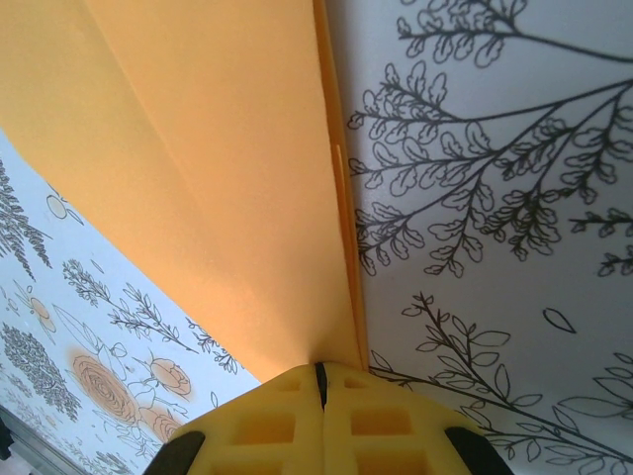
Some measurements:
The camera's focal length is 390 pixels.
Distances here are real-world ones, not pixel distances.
Any idea how far the spot at (251, 29) is from the spot at (200, 115)? A rough figure will do.
2cm
Any idea how far the spot at (259, 223) is from the spot at (53, 197)?
(A) 1cm (B) 2cm (C) 4cm (D) 8cm
(D)
Any idea how far the spot at (613, 420) is from the spot at (193, 158)?
(A) 14cm (B) 9cm
(B)
How far away does the spot at (251, 29) sit from the point where this was shot? A rough figure will do.
6cm
Nearer to camera: the spot at (200, 115), or the spot at (53, 197)?
(A) the spot at (53, 197) (B) the spot at (200, 115)
(B)
